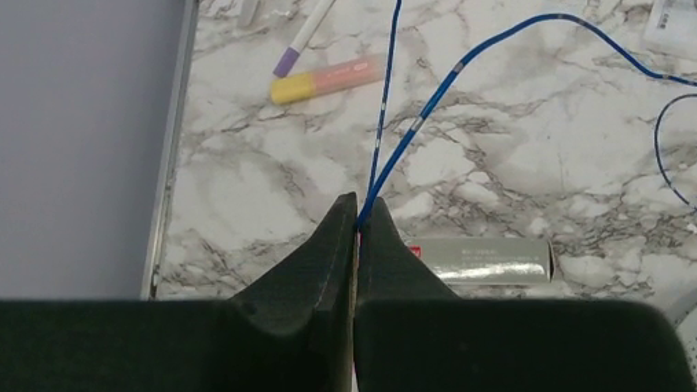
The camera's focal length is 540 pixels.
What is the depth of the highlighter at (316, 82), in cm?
51.7
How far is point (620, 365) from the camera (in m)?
0.031
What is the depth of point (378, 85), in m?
0.503
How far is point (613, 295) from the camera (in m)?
0.403
